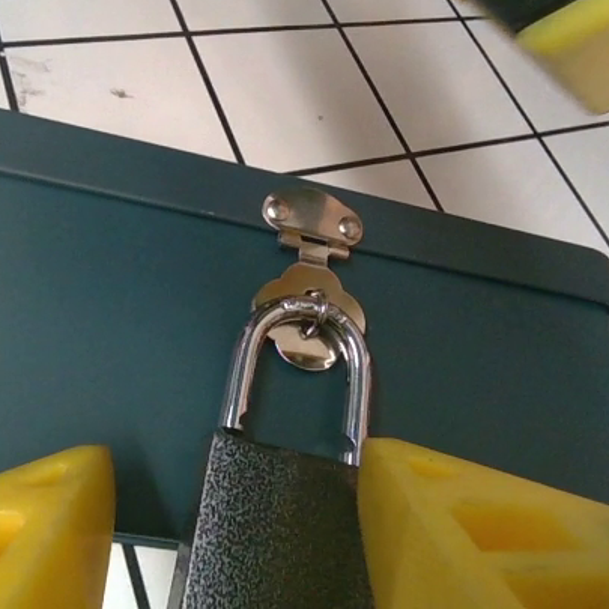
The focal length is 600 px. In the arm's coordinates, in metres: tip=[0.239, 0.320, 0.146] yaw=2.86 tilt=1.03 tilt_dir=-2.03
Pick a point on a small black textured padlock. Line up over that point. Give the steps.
Small black textured padlock: at (274, 527)
Where the gripper would land: (233, 473)
Gap right in the picture ≈ 0.004 m
Gap up in the picture ≈ -0.008 m
Picture right, in the arm's axes = (cos(yaw), sin(yaw)) = (cos(2.86), sin(2.86)) = (-0.961, 0.278)
Picture up, in the arm's axes = (-sin(yaw), cos(yaw)) = (-0.278, -0.961)
Move = gap right × picture right + gap up × picture up = 0.004 × (-0.961, 0.278) + (-0.008) × (-0.278, -0.961) = (-0.002, 0.009) m
Goal = tip + move = (0.239, 0.320) + (-0.002, 0.009) = (0.237, 0.329) m
Length of the move = √((-0.002)² + 0.009²) = 0.009 m
Lined up before the move (within 0.02 m)? 0.009 < 0.02, so yes
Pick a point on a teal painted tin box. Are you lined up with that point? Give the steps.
Teal painted tin box: at (71, 278)
Where the gripper would land: (233, 473)
Gap right in the picture ≈ -0.029 m
Gap up in the picture ≈ 0.036 m
Picture right, in the arm's axes = (cos(yaw), sin(yaw)) = (cos(2.86), sin(2.86)) = (-0.961, 0.278)
Picture up, in the arm's axes = (-sin(yaw), cos(yaw)) = (-0.278, -0.961)
Move = gap right × picture right + gap up × picture up = -0.029 × (-0.961, 0.278) + 0.036 × (-0.278, -0.961) = (0.018, -0.043) m
Goal = tip + move = (0.239, 0.320) + (0.018, -0.043) = (0.257, 0.277) m
Length of the move = √(0.018² + (-0.043)²) = 0.047 m
Lined up (within 0.02 m)? 0.047 ≥ 0.02, so no
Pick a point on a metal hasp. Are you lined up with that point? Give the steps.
Metal hasp: at (312, 221)
Where the gripper would land: (233, 473)
Gap right in the picture ≈ 0.020 m
Gap up in the picture ≈ 0.054 m
Picture right, in the arm's axes = (cos(yaw), sin(yaw)) = (cos(2.86), sin(2.86)) = (-0.961, 0.278)
Picture up, in the arm's axes = (-sin(yaw), cos(yaw)) = (-0.278, -0.961)
Move = gap right × picture right + gap up × picture up = 0.020 × (-0.961, 0.278) + 0.054 × (-0.278, -0.961) = (-0.034, -0.046) m
Goal = tip + move = (0.239, 0.320) + (-0.034, -0.046) = (0.205, 0.274) m
Length of the move = √((-0.034)² + (-0.046)²) = 0.057 m
Lined up (within 0.02 m)? 0.057 ≥ 0.02, so no
